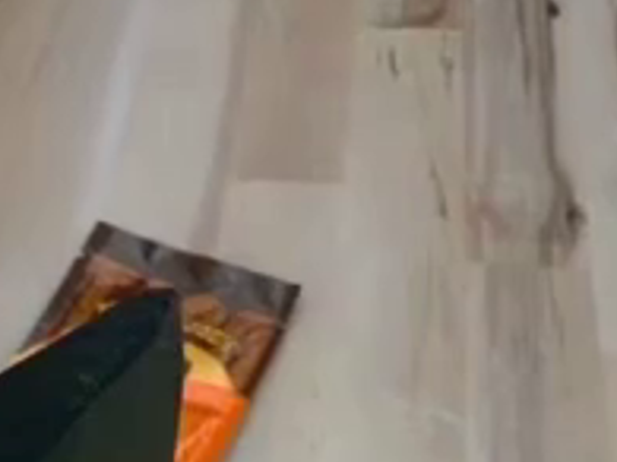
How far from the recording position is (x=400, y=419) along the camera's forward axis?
0.33 m

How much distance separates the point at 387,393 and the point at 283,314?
0.04 m

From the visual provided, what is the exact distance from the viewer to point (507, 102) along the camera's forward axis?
15.81 inches

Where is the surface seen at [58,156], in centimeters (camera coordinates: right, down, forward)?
(-9.7, -2.9, 39.7)

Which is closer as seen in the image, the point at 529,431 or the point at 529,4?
the point at 529,431

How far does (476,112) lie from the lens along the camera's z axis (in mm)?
400

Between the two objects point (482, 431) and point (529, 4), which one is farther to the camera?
point (529, 4)

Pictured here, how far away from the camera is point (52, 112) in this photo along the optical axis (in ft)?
1.34

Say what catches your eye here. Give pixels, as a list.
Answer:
- packet (185,359)

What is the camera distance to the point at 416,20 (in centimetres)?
43.1

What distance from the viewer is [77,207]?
382 millimetres

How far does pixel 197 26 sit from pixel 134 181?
85 mm

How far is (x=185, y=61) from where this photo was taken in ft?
1.38

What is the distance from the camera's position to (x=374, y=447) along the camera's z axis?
323 mm

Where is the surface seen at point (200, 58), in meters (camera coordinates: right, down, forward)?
(-0.045, -0.072, 0.423)

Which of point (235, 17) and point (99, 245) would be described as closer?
point (99, 245)

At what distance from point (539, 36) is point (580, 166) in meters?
0.07

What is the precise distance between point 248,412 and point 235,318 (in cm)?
3.4
